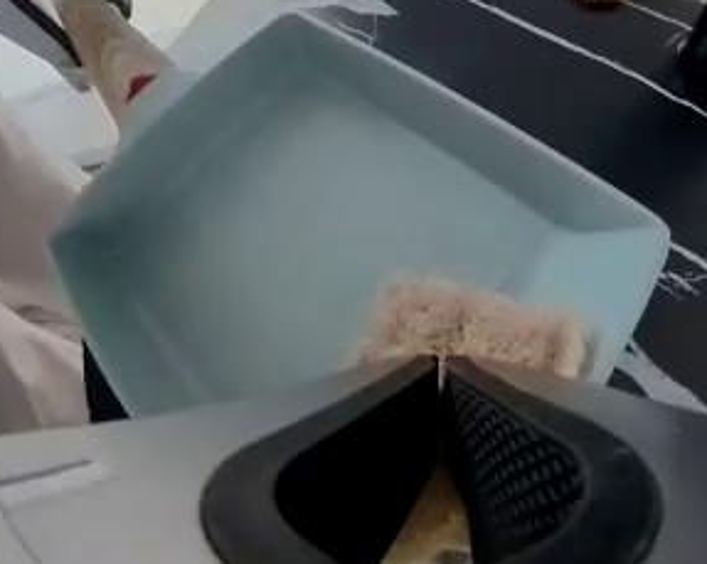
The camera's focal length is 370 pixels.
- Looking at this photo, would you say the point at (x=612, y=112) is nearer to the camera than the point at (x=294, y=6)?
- Yes.
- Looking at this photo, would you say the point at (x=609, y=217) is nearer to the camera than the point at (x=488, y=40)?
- Yes.
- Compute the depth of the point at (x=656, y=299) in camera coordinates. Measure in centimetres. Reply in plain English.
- In this image, the depth of the point at (x=656, y=299) is roughly 12.7 centimetres.
